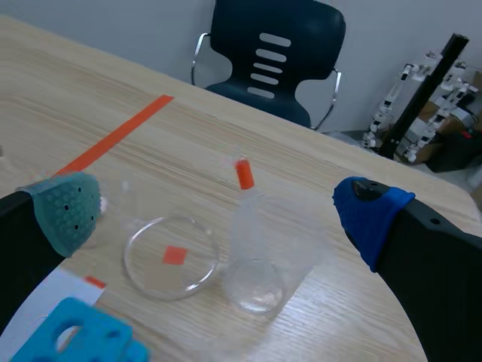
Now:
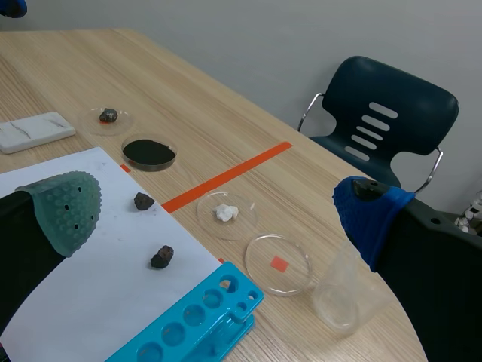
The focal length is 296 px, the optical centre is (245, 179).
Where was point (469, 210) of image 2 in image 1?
[372, 123]
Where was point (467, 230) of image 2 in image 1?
[374, 143]
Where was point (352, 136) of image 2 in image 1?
[252, 75]
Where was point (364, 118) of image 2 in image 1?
[258, 52]
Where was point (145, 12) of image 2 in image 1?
out of view
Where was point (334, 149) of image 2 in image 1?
[236, 94]
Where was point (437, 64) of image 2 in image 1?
out of view
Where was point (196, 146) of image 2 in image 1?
[35, 128]
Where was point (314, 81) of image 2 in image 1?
[196, 20]
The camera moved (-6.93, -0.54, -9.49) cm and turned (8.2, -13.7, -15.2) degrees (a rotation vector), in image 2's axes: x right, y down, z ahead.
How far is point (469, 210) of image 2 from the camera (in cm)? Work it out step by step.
Match in image 1: (372, 123)
Lens distortion: small
With the camera's turn undone = (372, 123) rotated by (-8.2, 13.7, 15.2) degrees = (471, 211)
Parallax in x = 471 − 469 = 2 px, too small to triangulate
Depth ≈ 163.8 cm
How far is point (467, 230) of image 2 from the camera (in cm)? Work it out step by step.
Match in image 1: (374, 143)
Lens distortion: small
With the camera's turn undone = (374, 143) rotated by (-8.2, 13.7, 15.2) degrees = (470, 234)
Parallax in y = 234 − 230 = 4 px, too small to triangulate
Depth ≈ 161.2 cm
